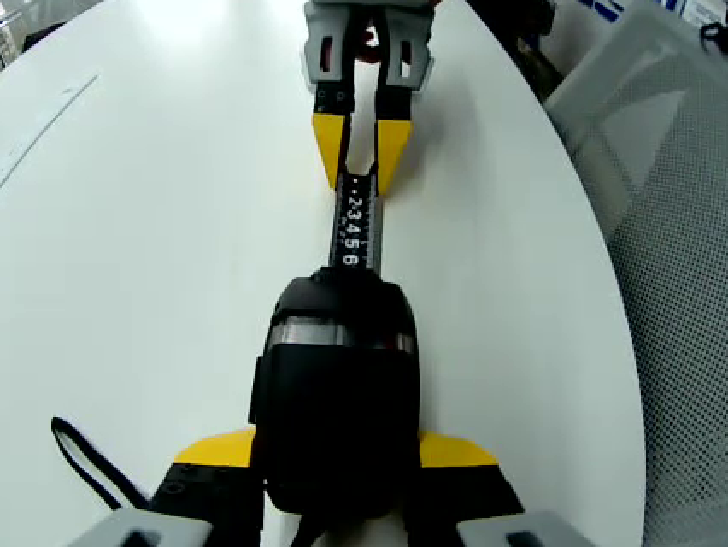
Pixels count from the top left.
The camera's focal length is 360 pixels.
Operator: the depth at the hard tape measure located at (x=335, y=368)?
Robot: Approximately 3.6 inches.
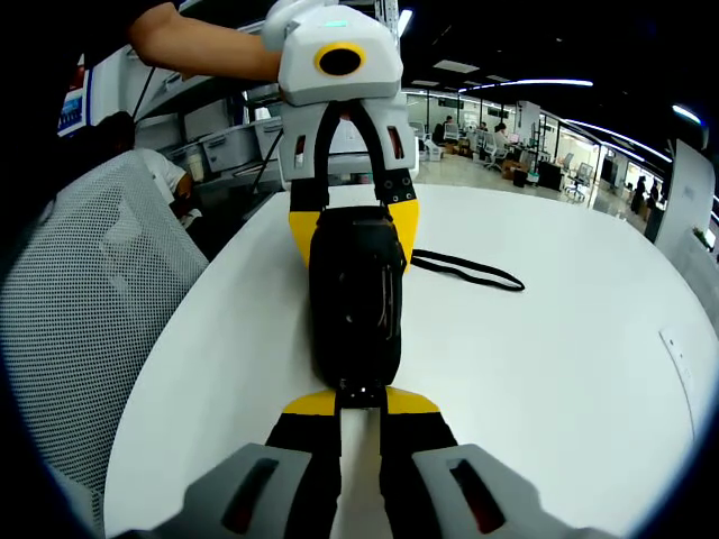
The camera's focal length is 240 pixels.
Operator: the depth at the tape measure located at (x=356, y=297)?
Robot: Approximately 4.2 inches.
